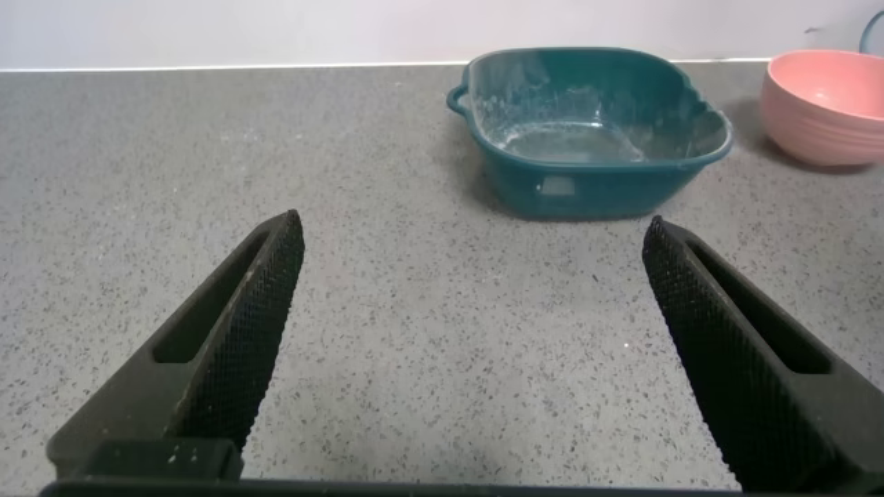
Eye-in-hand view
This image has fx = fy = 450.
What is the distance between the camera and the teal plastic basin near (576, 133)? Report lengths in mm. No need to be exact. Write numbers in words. four hundred seventy-one millimetres
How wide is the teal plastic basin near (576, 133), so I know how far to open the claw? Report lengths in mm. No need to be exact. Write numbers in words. one hundred ninety-eight millimetres
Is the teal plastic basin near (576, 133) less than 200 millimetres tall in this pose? yes
